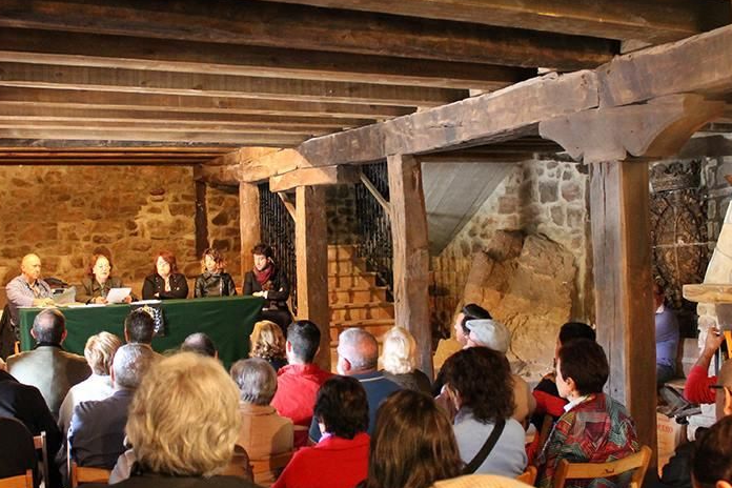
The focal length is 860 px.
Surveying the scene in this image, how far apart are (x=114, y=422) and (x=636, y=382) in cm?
279

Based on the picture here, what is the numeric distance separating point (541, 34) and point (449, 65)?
733mm

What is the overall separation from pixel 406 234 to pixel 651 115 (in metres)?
2.44

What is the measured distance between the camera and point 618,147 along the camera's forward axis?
4.57 m

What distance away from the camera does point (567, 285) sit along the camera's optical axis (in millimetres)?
9111

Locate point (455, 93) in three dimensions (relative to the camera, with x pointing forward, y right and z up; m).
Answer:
(5.81, 0.61, 1.02)

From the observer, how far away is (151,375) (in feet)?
5.92

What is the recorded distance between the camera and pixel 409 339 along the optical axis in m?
4.31

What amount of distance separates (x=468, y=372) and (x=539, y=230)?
22.7 ft

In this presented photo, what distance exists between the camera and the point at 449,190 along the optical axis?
32.9ft

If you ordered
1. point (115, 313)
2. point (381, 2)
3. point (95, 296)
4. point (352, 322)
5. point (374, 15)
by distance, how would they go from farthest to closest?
point (352, 322), point (95, 296), point (115, 313), point (374, 15), point (381, 2)

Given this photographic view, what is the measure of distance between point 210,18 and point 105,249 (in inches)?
301

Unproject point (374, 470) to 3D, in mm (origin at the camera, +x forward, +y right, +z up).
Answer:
(1985, 20, -524)

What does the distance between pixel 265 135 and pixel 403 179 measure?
56.2 inches

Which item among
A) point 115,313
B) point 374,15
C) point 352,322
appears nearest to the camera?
point 374,15

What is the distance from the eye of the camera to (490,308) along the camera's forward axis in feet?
31.4

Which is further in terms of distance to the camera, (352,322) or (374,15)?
(352,322)

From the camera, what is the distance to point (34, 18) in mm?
3101

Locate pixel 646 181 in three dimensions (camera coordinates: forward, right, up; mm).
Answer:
(4739, 1524, 341)

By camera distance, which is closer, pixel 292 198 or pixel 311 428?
pixel 311 428

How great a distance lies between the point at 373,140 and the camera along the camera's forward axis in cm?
666

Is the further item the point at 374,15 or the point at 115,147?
the point at 115,147

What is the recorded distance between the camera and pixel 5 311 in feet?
24.8
